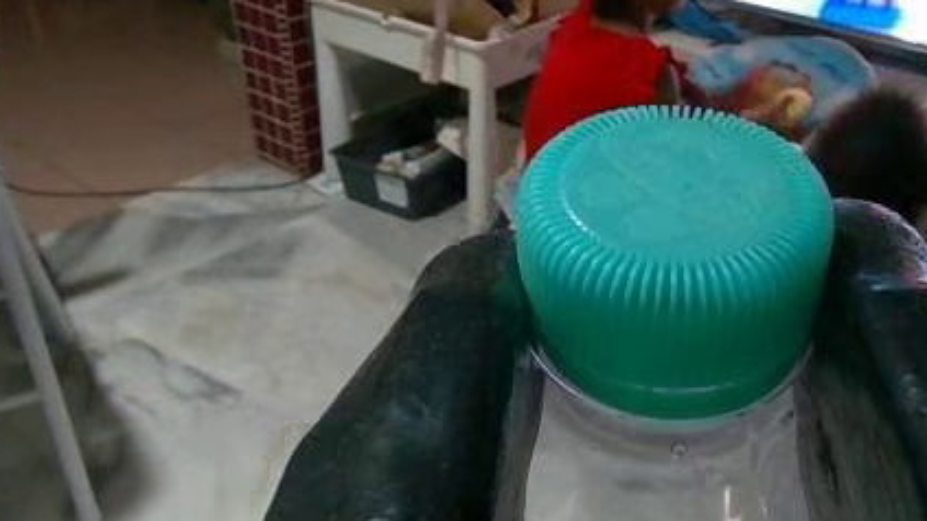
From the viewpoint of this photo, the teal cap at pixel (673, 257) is 2.9 inches away.
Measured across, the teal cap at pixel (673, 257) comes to 1.1 inches.
